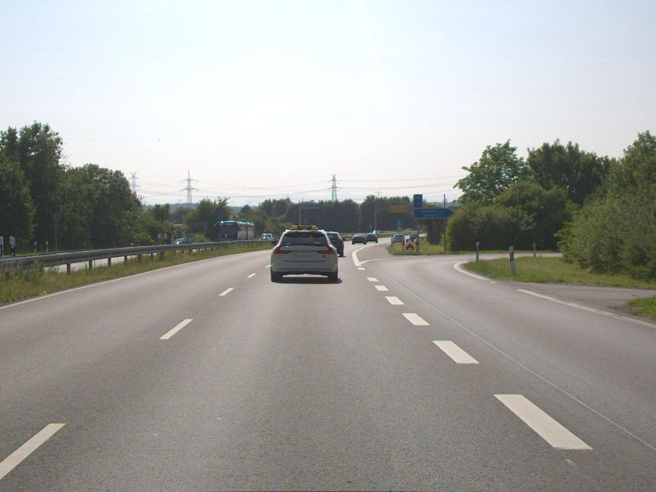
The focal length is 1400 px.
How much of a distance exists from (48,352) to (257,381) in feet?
12.5

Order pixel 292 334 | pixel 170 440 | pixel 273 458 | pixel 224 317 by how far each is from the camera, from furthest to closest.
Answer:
pixel 224 317 → pixel 292 334 → pixel 170 440 → pixel 273 458

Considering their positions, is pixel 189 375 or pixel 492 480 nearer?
pixel 492 480

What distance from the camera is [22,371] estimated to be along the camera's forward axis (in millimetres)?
14510

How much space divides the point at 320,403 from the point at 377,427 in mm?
1547

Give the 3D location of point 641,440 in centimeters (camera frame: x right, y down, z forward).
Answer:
(226, 140, 1019)

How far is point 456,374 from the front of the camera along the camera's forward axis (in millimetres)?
14567

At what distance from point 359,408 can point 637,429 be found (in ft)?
7.58

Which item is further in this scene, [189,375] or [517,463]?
[189,375]

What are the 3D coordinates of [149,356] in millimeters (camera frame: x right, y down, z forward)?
(-2087, 1276, 16349)

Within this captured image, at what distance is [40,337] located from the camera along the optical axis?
18805 mm

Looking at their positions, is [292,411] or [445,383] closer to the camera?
[292,411]

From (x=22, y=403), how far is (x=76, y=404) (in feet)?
1.48

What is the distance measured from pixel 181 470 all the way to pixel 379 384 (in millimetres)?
5016

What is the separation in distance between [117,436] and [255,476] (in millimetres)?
1944

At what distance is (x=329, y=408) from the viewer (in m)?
11.8

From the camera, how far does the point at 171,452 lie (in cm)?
946

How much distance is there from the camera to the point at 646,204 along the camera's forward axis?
187ft

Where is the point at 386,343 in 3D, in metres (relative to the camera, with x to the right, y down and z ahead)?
(0.76, 1.26, 18.32)

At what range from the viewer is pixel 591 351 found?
17.5 meters

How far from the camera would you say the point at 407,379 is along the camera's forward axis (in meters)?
14.1

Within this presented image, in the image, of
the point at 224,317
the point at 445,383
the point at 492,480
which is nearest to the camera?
the point at 492,480

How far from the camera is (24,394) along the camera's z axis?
1253 centimetres
